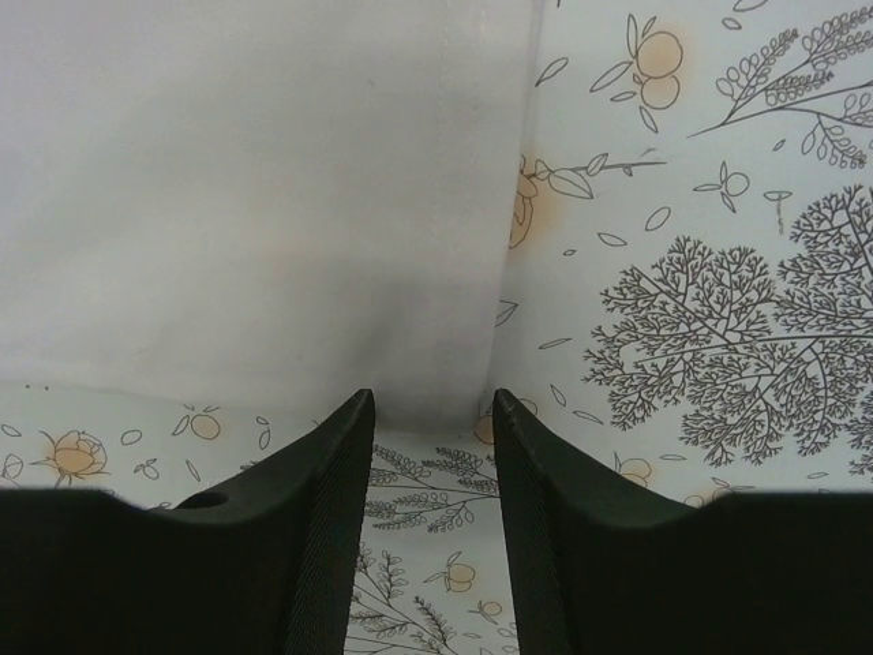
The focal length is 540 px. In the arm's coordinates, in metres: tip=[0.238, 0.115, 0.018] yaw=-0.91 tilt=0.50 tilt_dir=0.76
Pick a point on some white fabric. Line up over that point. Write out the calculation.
White fabric: at (255, 191)
Spot straight below the gripper: (433, 388)
Gap right in the picture: about -0.045 m
Gap up in the picture: about 0.056 m
Picture right, in the arm's axes = (cos(yaw), sin(yaw)) = (cos(-0.91), sin(-0.91)) = (0.614, -0.790)
Picture up, in the arm's axes = (-sin(yaw), cos(yaw)) = (0.790, 0.614)
Move = gap right * picture right + gap up * picture up = -0.045 * (0.614, -0.790) + 0.056 * (0.790, 0.614) = (0.017, 0.070) m
New position = tip + move = (0.238, 0.115) + (0.017, 0.070) = (0.255, 0.185) m
Distance to move = sqrt(0.017^2 + 0.070^2) = 0.072 m
Lined up to begin with (within 0.02 m)? 0.072 >= 0.02, so no
